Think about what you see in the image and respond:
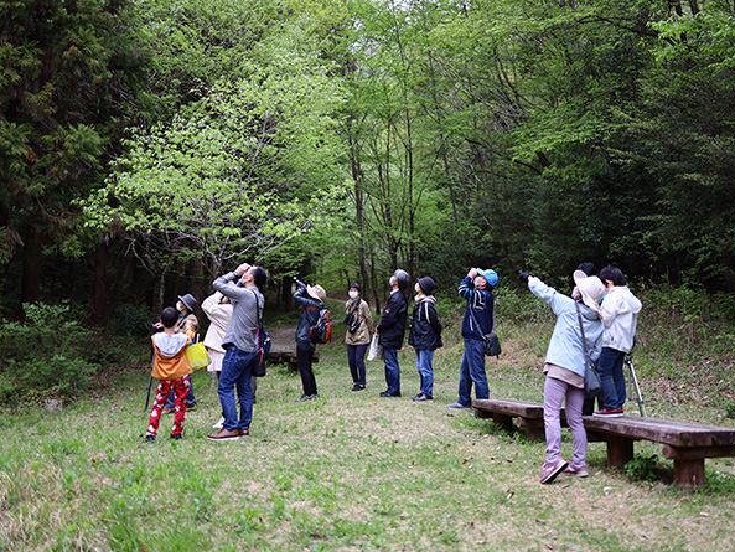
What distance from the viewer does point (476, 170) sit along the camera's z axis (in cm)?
2381

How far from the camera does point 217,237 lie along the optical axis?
13.5 meters

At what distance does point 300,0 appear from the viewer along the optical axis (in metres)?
21.2

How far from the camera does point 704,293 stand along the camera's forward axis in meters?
13.4

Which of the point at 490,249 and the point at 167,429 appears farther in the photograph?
the point at 490,249

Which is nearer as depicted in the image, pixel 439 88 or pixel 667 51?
pixel 667 51

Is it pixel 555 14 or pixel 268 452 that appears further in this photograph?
pixel 555 14

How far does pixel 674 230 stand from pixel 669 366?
10.9 feet

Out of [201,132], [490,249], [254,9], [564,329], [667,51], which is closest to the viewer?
[564,329]

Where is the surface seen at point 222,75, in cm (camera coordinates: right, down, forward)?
(-428, -593, 1652)

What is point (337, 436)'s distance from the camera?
7.02 m

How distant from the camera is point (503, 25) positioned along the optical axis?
14.7m

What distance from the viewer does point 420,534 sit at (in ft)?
14.1

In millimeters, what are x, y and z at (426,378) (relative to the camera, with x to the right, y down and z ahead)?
(1032, 1783, 9662)

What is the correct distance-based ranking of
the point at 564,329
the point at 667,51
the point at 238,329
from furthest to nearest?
the point at 667,51
the point at 238,329
the point at 564,329

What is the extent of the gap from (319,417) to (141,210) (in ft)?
27.3

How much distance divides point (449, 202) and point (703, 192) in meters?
12.5

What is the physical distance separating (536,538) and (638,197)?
13.1 m

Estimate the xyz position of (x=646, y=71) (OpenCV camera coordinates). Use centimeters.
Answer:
(661, -484, 1312)

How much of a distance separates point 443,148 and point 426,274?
5.14m

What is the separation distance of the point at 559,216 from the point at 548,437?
43.3 ft

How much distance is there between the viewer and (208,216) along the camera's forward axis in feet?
43.2

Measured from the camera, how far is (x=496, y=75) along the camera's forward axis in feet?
65.7
